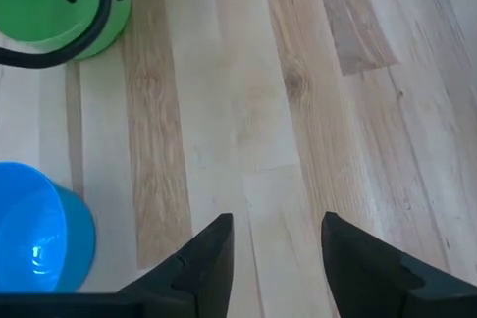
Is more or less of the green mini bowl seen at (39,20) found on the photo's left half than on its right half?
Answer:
More
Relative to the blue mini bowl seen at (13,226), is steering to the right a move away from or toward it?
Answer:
Away from
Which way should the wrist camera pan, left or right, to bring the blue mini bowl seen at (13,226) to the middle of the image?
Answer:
Left
